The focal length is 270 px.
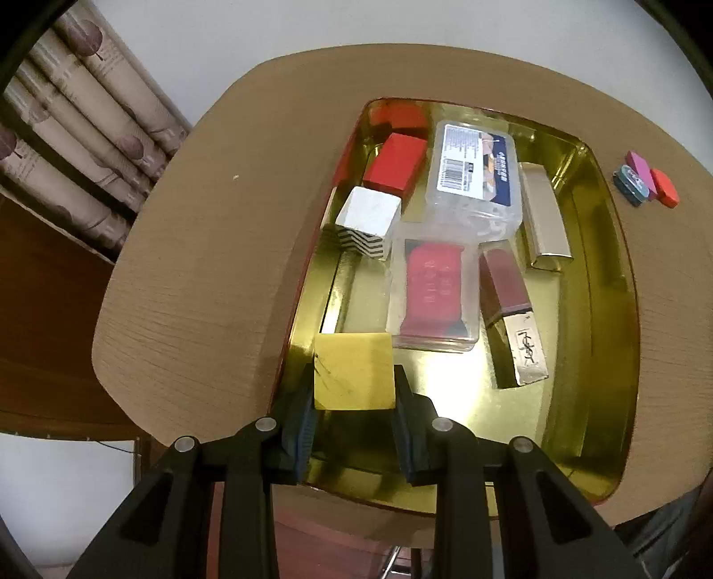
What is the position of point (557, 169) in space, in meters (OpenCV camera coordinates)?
(0.166, -0.110, 0.165)

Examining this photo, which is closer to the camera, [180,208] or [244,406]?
[244,406]

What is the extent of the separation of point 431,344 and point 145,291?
258mm

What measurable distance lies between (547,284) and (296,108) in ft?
1.019

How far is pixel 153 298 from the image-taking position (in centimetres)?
20.9

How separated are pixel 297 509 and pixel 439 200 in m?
0.214

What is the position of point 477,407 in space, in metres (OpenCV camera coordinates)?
(0.071, 0.062, 0.143)

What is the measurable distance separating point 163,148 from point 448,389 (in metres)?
0.801

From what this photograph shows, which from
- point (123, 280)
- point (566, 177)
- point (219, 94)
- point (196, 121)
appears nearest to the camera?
point (566, 177)

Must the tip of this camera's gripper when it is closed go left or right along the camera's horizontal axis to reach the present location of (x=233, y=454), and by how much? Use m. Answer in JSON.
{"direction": "left", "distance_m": 0.034}

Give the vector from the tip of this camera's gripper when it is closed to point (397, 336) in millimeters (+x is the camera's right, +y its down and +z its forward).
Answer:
(22, -16, 13)

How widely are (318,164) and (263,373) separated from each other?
0.577 ft

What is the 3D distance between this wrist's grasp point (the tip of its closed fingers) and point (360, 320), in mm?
44

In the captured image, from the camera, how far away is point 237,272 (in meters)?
0.198

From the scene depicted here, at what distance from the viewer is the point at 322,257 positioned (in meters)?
0.144

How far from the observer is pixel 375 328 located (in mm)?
165

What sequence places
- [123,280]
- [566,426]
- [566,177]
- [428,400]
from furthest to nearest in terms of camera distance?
[123,280] > [566,177] > [566,426] > [428,400]

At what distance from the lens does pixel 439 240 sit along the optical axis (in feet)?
0.501

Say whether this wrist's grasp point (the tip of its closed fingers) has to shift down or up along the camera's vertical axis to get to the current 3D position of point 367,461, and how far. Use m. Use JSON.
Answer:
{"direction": "down", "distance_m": 0.056}

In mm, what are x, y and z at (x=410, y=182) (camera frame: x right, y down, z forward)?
(37, -81, 173)

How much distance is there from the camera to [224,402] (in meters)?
0.168

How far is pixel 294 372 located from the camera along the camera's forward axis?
0.411ft

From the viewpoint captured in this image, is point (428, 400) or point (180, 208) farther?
point (180, 208)

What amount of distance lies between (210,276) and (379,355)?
0.165m

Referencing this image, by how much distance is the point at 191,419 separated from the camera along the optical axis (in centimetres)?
16.8

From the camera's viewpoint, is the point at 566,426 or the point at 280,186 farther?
the point at 280,186

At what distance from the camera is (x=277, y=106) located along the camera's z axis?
0.268m
